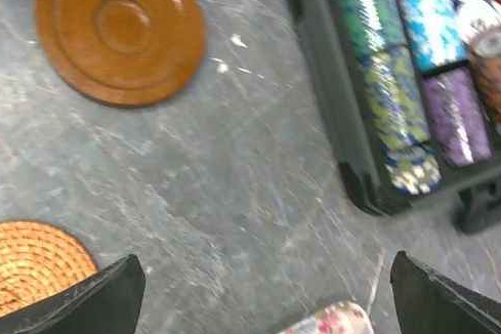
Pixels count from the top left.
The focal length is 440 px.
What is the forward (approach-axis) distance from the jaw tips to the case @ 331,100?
approximately 19.9 cm
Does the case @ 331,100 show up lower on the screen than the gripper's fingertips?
no
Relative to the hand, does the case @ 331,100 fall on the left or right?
right
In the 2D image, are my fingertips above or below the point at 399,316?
above
